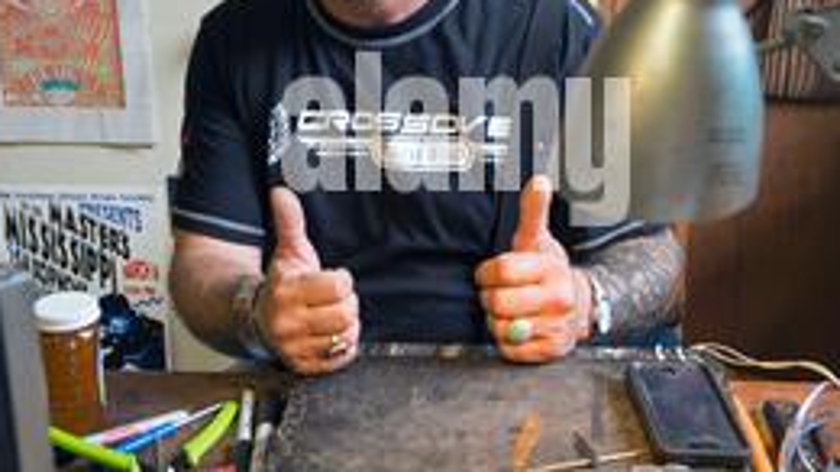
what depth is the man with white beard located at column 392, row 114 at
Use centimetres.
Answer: 171.5 cm.
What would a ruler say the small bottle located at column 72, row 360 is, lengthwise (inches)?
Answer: 4.5 in.
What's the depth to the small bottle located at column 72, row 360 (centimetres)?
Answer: 136.2 cm.
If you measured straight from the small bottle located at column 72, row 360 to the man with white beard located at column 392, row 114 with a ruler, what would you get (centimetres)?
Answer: 48.2 cm.
